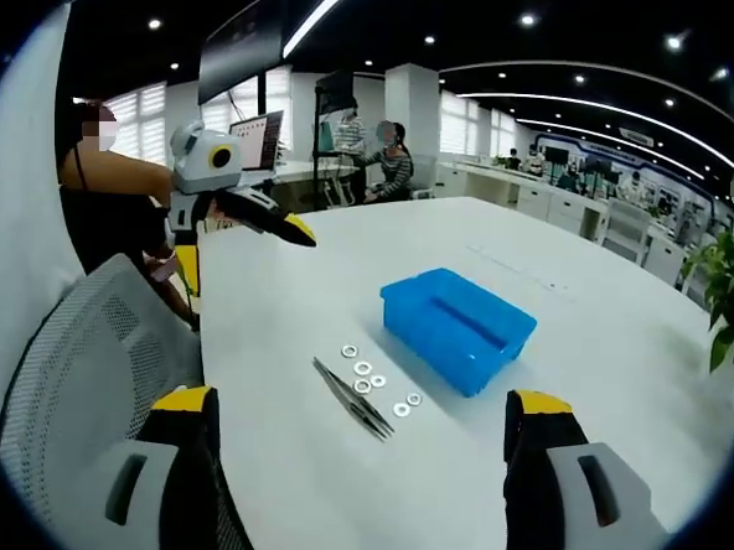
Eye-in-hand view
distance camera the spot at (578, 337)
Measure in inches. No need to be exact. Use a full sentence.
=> Along the camera's viewing axis, the spot at (578, 337) is 12in out.
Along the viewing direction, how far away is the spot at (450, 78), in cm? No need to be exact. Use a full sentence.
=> The spot at (450, 78) lies at roughly 392cm from the camera.
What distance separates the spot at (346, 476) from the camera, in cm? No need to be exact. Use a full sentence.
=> From where the picture was taken, the spot at (346, 476) is about 16cm away.
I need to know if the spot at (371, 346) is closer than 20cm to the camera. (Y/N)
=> N
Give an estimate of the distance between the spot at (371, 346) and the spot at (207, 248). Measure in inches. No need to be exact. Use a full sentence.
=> The spot at (371, 346) and the spot at (207, 248) sit about 20in from each other.
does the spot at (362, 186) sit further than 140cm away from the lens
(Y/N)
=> Y
